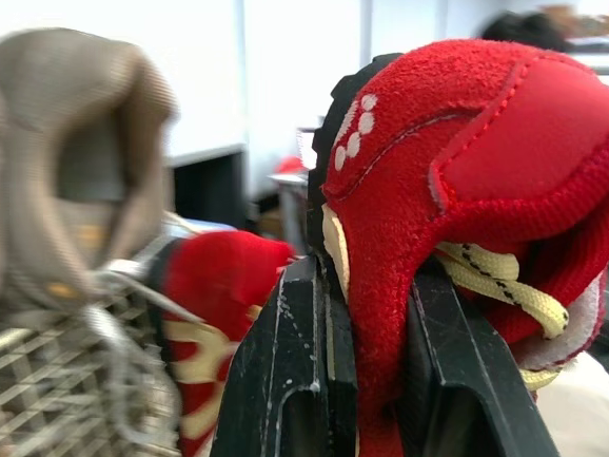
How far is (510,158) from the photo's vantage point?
0.064 m

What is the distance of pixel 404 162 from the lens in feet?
0.233

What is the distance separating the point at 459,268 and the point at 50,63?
6.46 inches

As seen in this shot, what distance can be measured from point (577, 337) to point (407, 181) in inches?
1.66

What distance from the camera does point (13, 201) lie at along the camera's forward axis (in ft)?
0.494

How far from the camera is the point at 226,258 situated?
200 millimetres

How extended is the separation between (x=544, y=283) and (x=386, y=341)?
3.0 cm

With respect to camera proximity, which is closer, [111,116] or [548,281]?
[548,281]

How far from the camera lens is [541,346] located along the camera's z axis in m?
0.072

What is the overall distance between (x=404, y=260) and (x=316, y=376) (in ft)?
0.076

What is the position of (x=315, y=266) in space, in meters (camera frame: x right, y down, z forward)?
(0.002, 0.007, 0.077)

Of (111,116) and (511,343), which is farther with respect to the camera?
(111,116)

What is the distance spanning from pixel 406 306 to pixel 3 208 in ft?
0.494

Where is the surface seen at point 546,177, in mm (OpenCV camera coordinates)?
(36, -8, 60)

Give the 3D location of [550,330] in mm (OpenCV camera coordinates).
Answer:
(43, 18, 70)

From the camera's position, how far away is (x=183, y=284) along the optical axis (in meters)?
0.198

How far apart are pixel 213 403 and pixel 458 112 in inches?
7.60

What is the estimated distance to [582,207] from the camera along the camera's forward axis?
60 mm

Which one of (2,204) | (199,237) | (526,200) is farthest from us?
(199,237)

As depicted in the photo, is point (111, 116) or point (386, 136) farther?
point (111, 116)

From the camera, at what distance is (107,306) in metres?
0.181

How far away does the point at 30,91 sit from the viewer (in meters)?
0.151

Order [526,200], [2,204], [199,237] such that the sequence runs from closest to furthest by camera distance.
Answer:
[526,200] → [2,204] → [199,237]
